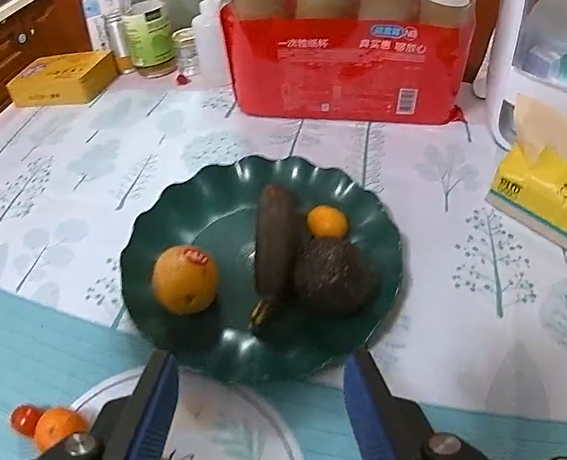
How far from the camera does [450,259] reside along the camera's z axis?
37.5 cm

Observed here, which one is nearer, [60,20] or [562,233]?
[562,233]

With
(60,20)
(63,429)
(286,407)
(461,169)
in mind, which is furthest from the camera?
(60,20)

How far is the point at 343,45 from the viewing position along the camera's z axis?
0.434m

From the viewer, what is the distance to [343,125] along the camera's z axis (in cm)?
52.3

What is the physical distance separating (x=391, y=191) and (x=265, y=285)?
193 mm

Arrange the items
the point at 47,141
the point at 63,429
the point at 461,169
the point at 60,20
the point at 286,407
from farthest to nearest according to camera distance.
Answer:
the point at 60,20 → the point at 47,141 → the point at 461,169 → the point at 286,407 → the point at 63,429

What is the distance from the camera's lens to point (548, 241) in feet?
1.258

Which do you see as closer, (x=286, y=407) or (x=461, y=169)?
(x=286, y=407)

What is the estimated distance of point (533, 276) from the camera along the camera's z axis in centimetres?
35.7

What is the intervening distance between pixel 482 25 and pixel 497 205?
1.010 ft

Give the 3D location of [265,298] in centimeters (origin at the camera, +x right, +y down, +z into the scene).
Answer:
(-1.4, 5.1, 31.9)

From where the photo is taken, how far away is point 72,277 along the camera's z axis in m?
0.377

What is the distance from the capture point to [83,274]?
379mm

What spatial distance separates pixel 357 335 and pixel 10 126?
635 millimetres

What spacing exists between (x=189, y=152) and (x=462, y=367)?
0.375 m

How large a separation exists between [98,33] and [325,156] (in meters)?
0.490

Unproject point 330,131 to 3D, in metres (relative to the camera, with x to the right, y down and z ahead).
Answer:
(0.058, -0.120, 0.515)

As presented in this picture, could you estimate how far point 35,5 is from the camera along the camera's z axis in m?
1.369

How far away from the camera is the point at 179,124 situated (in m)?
0.543

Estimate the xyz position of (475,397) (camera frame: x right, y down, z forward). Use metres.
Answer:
(0.148, 0.125, 0.286)

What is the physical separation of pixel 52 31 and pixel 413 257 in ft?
5.937

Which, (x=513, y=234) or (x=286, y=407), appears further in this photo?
(x=513, y=234)
